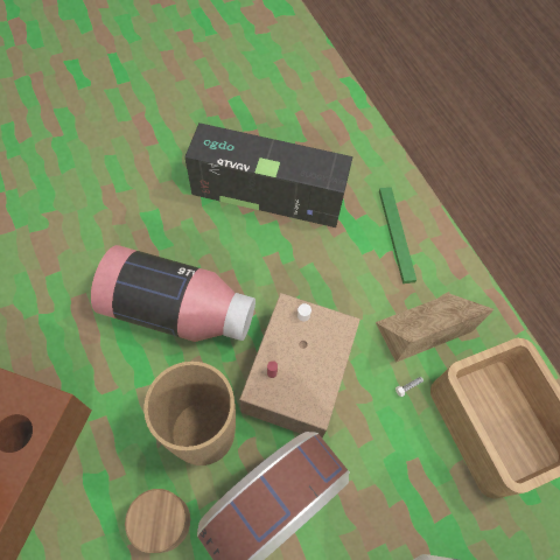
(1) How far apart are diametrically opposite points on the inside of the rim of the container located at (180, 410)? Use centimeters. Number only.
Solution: 4.3
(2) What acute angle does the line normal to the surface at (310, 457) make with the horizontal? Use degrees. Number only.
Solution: 52
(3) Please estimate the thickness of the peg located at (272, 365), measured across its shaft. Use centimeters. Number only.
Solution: 0.6
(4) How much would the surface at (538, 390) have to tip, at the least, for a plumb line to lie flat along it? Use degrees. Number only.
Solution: 0
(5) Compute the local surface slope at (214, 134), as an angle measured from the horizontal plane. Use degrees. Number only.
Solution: 0
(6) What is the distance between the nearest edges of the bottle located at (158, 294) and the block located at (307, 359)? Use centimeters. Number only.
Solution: 1.4
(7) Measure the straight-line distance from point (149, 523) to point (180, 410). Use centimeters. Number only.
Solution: 7.1
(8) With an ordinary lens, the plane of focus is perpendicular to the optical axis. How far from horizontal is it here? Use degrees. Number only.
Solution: 26
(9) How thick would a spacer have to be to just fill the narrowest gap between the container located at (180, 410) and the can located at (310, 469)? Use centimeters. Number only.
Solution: 2.4
